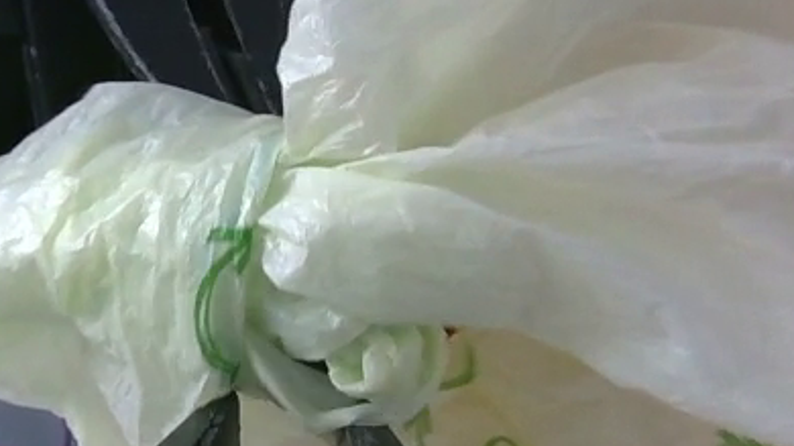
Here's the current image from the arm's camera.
<question>the knot near (304,341) less than 5cm from the end effector fingertips
Return a boolean.</question>
<answer>true</answer>
